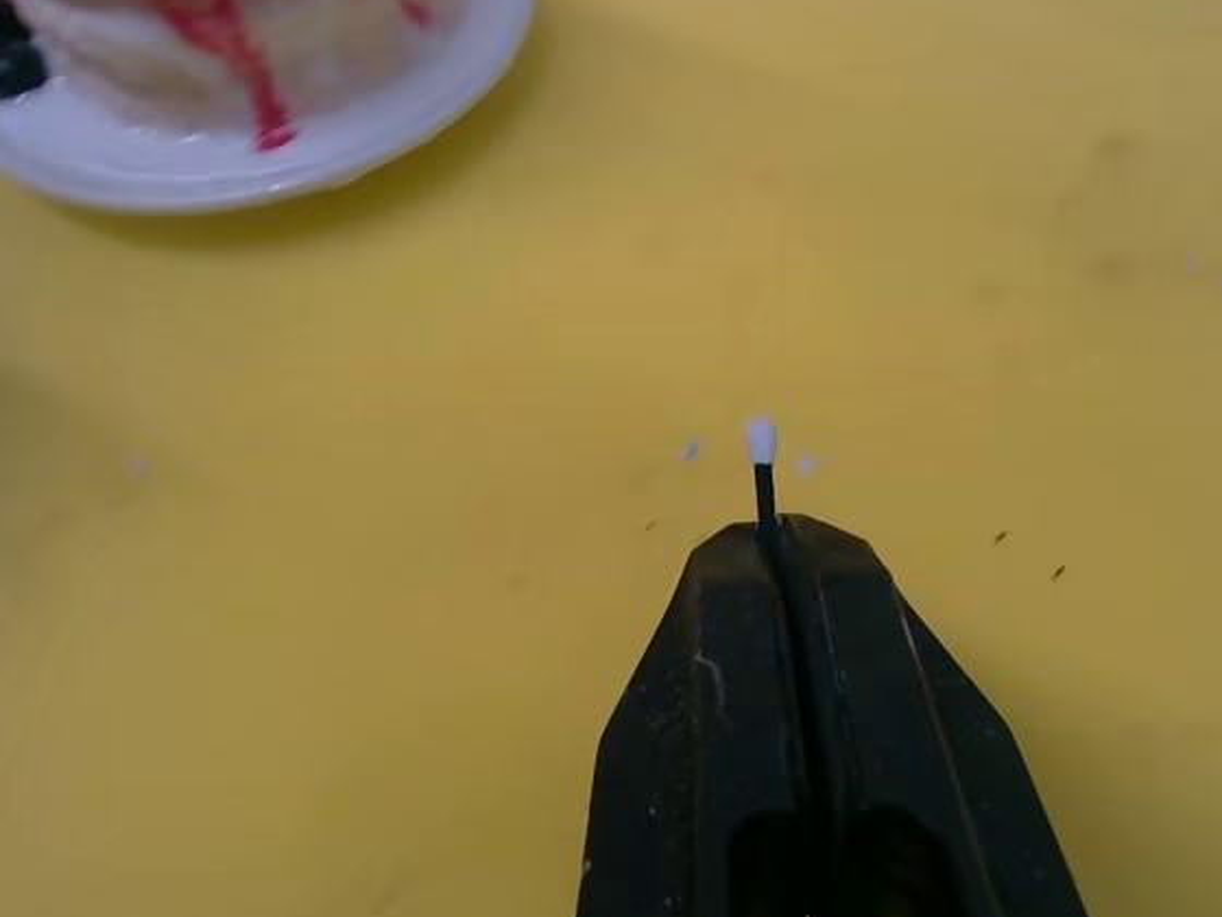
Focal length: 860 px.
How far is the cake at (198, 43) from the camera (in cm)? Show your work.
Real span ≈ 7.1 cm
Endpoints: (33, 43), (428, 43)
Span in the image = 428 − 33 = 395 px
Distance from the camera = focal length × real span / span in the image = 860 × 7.1 / 395 = 15.5 cm
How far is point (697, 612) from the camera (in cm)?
7.4
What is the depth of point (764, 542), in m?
0.089
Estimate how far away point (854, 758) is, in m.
0.062
